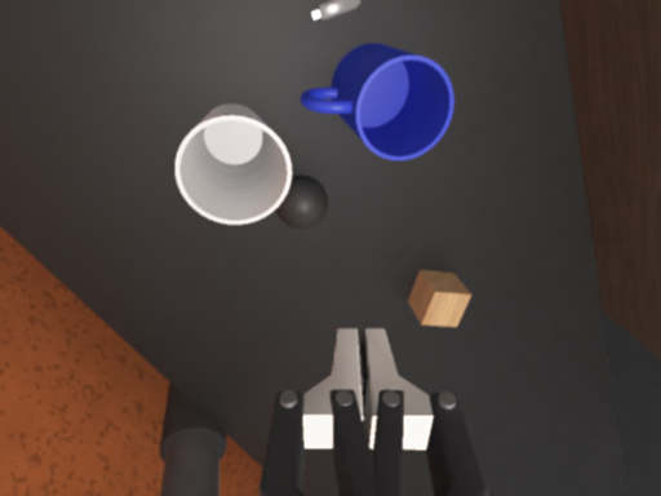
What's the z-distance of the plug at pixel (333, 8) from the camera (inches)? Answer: 14.7
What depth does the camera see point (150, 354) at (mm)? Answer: 527
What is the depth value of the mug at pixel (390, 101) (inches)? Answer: 16.8
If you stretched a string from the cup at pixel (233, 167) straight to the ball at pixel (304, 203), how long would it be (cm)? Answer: 8.0
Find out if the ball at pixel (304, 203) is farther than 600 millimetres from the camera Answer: nope
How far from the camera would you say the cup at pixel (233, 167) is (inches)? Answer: 16.6
